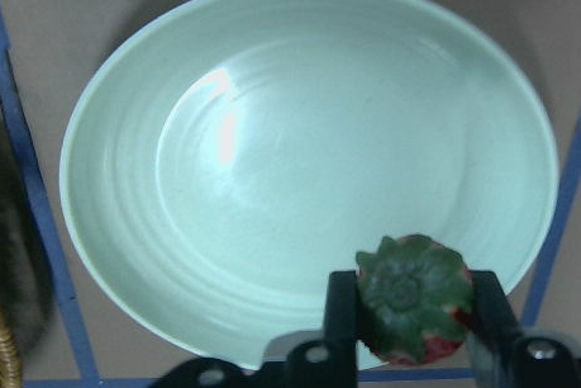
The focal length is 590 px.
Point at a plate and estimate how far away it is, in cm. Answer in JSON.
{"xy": [284, 122], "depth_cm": 24.1}
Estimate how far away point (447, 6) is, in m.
0.228
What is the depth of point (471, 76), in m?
0.229
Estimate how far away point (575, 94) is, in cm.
25.5
